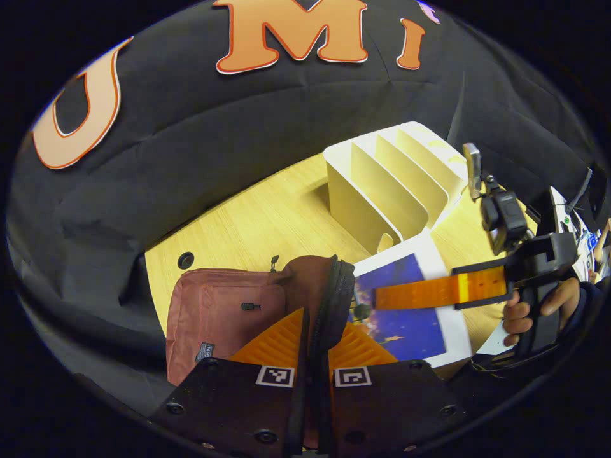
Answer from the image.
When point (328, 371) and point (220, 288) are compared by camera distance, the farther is point (220, 288).
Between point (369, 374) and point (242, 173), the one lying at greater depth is point (242, 173).
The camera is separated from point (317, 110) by 44.4 cm.
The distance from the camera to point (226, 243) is 48.6 cm.
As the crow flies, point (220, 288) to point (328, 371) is 31.3 cm.
